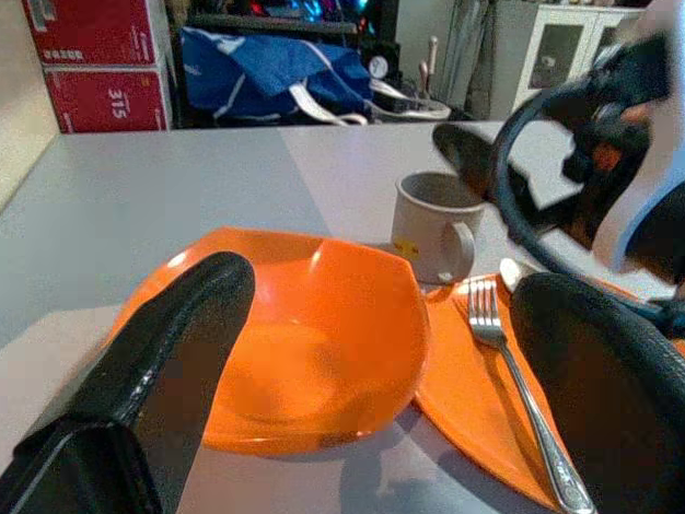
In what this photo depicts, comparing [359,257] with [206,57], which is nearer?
[359,257]

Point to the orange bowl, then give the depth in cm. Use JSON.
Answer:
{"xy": [291, 343], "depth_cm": 31.6}

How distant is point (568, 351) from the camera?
0.267ft

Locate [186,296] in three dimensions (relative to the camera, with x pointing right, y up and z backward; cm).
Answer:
(-2.7, -0.7, -7.7)

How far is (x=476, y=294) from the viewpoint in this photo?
1.180ft

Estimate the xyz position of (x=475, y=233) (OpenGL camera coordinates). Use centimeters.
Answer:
(11.2, 2.0, -37.3)

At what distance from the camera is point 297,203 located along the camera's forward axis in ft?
1.682

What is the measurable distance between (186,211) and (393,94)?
574 millimetres

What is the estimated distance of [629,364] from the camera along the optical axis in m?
0.067

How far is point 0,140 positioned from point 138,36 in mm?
262

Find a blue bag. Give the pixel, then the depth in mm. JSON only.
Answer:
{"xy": [265, 82], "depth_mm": 776}

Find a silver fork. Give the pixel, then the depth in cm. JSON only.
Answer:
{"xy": [530, 400], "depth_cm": 27.5}

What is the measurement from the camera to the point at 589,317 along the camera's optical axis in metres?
0.076

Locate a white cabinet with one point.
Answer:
(548, 49)

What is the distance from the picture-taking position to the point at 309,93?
2.700 ft

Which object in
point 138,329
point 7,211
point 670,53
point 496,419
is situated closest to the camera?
point 138,329

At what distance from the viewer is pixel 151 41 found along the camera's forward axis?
64.5cm

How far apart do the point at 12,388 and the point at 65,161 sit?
399 mm

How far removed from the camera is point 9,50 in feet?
1.739

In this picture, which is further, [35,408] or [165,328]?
[35,408]

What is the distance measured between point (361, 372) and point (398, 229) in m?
0.149
